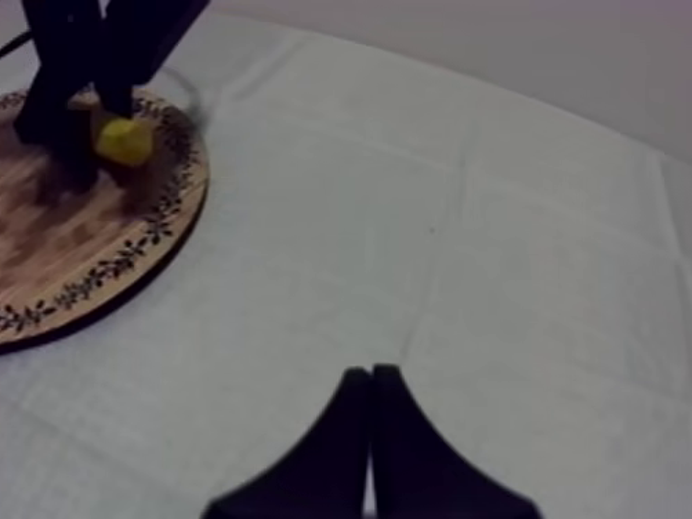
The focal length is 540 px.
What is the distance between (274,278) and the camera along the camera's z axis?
342mm

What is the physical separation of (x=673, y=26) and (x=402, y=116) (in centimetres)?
34.0

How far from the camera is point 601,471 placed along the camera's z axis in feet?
0.91

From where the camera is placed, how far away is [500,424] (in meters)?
0.29

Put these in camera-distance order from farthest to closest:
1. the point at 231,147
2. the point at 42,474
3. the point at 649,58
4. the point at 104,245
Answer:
the point at 649,58 → the point at 231,147 → the point at 104,245 → the point at 42,474

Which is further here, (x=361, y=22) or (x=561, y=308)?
(x=361, y=22)

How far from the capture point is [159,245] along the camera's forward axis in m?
0.33

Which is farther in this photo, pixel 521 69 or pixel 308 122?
pixel 521 69

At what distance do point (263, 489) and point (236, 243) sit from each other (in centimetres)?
30.2

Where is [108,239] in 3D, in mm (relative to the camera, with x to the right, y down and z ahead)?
(-158, -13, 331)

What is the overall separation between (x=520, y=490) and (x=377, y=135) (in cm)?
32.5

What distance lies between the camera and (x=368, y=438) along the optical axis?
0.297 feet

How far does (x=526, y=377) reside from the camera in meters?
0.32

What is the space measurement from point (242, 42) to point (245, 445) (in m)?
0.47

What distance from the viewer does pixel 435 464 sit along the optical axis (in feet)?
0.25

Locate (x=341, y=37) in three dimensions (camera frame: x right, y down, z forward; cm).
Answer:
(-0.8, -26.5, 60.6)

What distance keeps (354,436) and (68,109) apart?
35.3 centimetres

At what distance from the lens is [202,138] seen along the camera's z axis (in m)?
0.43

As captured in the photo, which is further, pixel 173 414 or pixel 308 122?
pixel 308 122

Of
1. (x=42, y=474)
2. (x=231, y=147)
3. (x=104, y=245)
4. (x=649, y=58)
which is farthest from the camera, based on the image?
(x=649, y=58)

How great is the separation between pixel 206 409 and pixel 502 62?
1.645 feet

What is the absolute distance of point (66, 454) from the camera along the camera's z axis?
0.773 feet

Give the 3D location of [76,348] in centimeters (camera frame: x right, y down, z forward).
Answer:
(-15.6, 5.1, 27.9)
